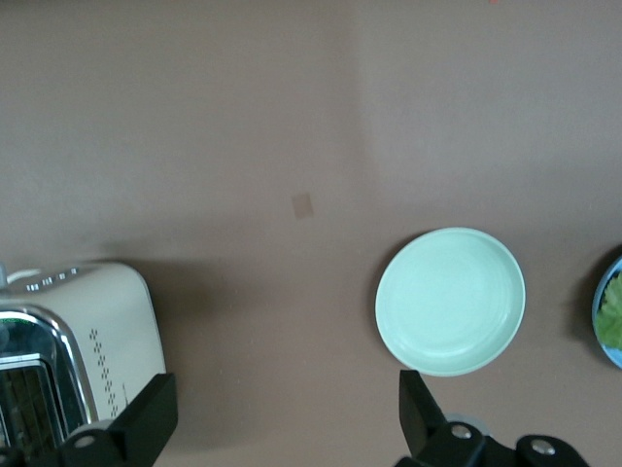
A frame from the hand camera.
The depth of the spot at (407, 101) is 467 millimeters.
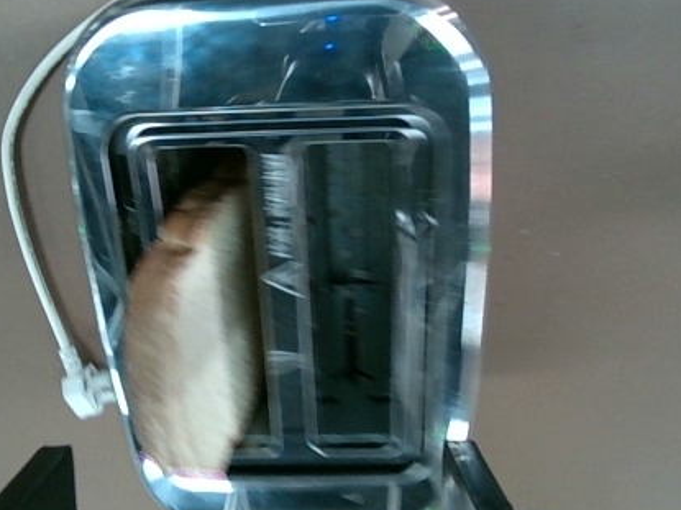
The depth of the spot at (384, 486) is 286 millimeters.
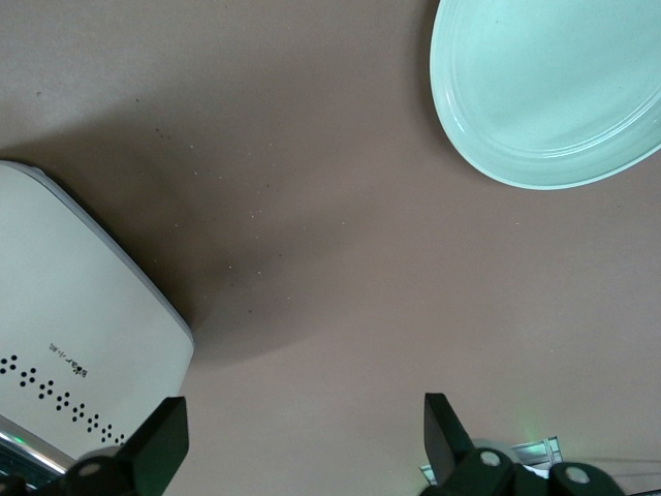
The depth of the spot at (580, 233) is 353 millimeters.
